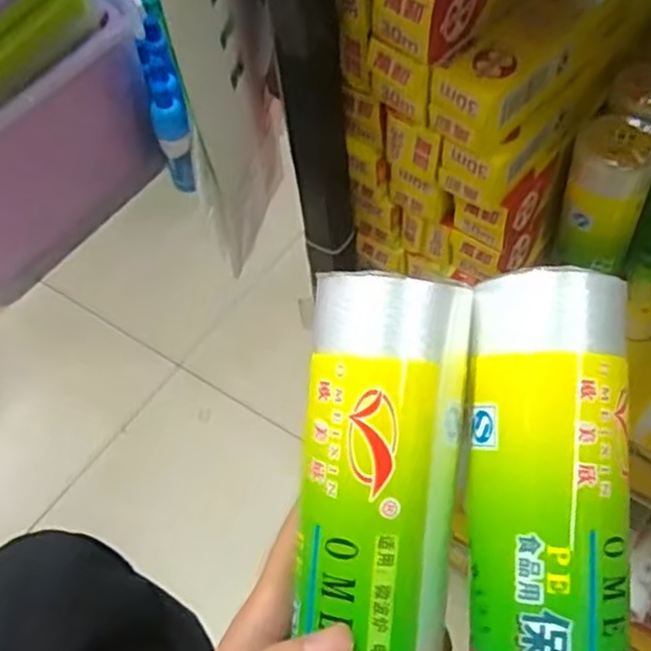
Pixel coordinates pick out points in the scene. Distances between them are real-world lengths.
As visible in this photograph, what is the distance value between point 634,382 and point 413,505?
0.418 metres

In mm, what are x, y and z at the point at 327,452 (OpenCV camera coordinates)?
(1, 46, 251)

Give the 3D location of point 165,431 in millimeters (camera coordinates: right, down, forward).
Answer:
(-296, 206, 1359)

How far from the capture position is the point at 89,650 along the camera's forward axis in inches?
19.68

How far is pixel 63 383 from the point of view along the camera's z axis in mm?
1490

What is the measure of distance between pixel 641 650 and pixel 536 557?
901 millimetres

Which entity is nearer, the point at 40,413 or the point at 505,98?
the point at 505,98

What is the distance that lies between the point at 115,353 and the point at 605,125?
1.209 m

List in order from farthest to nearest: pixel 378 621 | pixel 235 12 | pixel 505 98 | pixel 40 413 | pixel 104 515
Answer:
pixel 40 413
pixel 104 515
pixel 235 12
pixel 505 98
pixel 378 621

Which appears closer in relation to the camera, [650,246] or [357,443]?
[357,443]

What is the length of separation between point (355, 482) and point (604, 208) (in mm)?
366

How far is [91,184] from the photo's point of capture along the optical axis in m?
1.562

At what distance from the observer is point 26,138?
4.678 feet

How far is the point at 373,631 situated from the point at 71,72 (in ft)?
4.521

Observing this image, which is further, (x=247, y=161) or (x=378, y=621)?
(x=247, y=161)

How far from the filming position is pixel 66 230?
1.589m

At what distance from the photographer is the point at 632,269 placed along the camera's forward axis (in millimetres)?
579

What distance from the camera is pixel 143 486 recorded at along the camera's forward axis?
1.344m

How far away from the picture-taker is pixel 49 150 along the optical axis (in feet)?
4.817

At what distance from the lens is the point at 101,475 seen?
132.5 cm

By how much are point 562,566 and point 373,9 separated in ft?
1.165

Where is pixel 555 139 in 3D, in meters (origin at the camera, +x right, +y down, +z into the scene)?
(0.167, -0.131, 0.524)

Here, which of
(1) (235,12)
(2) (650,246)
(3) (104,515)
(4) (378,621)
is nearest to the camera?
(4) (378,621)
